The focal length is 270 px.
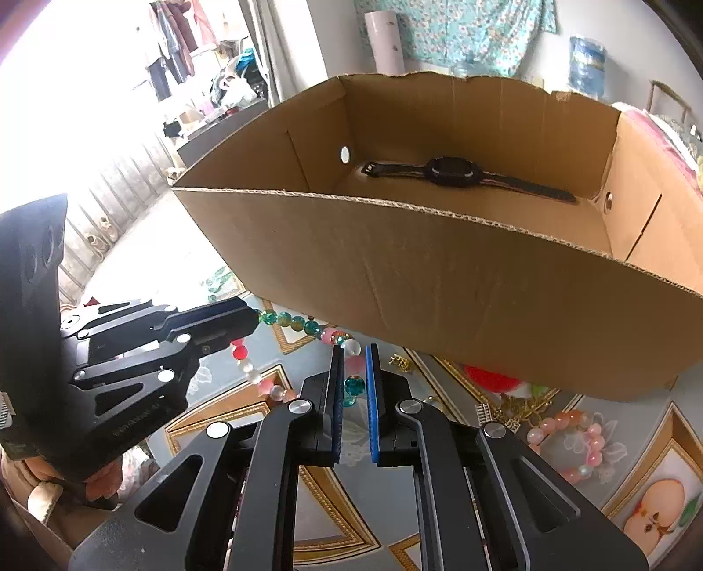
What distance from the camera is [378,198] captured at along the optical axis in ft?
0.896

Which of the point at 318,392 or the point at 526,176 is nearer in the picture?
the point at 318,392

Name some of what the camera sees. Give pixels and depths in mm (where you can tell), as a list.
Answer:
- black wristwatch (457, 174): 253 mm
- box (440, 281): 96 mm
- pink bead bracelet (576, 444)
- necklace (303, 325)

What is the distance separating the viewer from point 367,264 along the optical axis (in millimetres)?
108

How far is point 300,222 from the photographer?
10.3cm

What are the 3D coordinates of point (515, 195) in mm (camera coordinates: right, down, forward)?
(165, -102, 242)

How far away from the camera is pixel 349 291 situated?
0.440ft

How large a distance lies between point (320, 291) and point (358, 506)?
0.430 ft

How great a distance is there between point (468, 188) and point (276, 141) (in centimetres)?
19.6

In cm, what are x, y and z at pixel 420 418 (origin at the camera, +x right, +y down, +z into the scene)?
(1.8, 3.8, 7.3)

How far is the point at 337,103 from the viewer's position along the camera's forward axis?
249 millimetres

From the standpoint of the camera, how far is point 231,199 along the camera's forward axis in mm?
111

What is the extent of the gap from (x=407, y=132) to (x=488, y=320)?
0.254 m

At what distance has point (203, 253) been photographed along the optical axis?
29.4cm

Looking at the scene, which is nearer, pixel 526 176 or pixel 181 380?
pixel 181 380

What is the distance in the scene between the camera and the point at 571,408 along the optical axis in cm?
12.7

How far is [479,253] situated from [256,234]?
10.3 centimetres

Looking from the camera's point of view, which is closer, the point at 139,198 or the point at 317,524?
the point at 317,524
